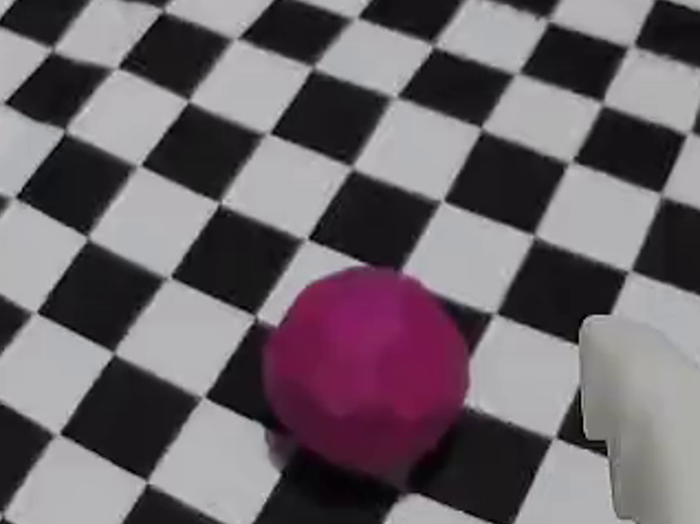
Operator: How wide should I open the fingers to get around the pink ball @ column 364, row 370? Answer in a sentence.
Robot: The real width of the pink ball @ column 364, row 370 is roughly 3.2 centimetres.
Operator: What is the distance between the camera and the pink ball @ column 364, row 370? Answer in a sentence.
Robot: Seen from the camera, the pink ball @ column 364, row 370 lies at a depth of 18.2 centimetres.
